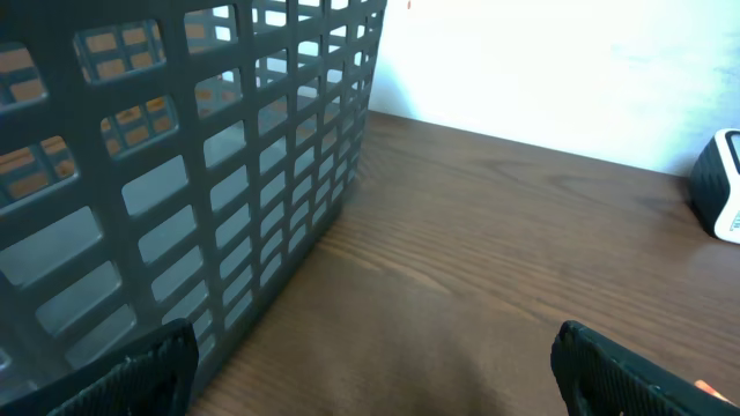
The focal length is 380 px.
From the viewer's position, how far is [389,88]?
2.047ft

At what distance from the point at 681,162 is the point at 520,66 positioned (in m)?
0.263

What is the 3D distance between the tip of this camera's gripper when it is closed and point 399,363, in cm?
18.9

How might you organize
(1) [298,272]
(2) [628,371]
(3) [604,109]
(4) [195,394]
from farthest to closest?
(3) [604,109] → (1) [298,272] → (4) [195,394] → (2) [628,371]

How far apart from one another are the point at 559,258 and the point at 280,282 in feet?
0.884

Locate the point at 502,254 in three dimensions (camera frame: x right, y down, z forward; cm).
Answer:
(12.8, 4.5, 37.1)

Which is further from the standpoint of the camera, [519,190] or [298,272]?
[519,190]

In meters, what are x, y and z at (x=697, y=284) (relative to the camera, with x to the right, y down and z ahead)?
(0.311, 0.073, 0.355)

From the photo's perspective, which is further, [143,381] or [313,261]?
[313,261]

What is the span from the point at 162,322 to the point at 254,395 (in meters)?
0.109

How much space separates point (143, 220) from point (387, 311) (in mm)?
212

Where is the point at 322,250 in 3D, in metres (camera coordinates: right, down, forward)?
(-0.048, 0.039, 0.357)

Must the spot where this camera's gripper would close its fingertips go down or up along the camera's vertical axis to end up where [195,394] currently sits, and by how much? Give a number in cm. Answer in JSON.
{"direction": "down", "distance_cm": 8.1}

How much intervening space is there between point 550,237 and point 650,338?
5.04 inches

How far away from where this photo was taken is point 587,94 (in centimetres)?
51.9

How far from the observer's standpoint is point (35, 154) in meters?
0.292

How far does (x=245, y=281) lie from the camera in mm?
226

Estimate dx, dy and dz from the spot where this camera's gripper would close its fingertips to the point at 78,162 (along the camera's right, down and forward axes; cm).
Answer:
(-7.9, -4.6, 0.6)

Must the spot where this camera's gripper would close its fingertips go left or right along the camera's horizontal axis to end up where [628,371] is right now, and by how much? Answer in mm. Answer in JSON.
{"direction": "right", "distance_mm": 48}

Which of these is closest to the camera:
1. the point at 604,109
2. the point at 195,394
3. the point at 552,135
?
the point at 195,394

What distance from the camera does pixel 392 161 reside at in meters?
0.511

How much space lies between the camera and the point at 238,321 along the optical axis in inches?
9.37

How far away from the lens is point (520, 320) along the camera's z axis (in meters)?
0.306

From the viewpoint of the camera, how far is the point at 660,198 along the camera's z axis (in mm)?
483

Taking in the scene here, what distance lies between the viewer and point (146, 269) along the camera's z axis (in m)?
0.139

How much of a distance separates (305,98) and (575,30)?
0.433m
